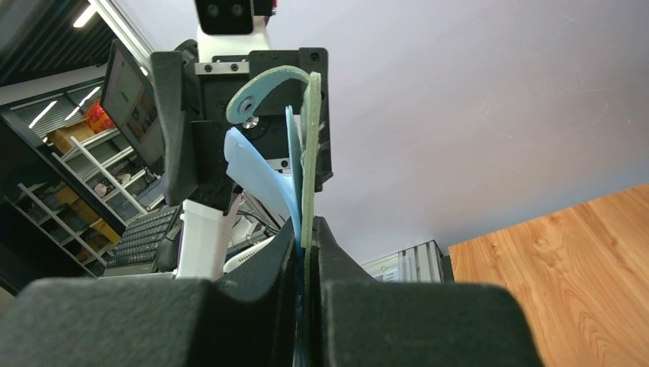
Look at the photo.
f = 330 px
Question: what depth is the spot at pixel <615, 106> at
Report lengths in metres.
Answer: 0.555 m.

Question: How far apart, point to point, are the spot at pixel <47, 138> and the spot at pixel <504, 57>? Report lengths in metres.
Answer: 4.587 m.

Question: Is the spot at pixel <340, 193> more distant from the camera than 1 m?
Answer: No.

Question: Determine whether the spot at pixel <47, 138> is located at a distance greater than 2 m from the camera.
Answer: Yes.

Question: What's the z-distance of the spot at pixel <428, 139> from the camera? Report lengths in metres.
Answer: 0.648 m.

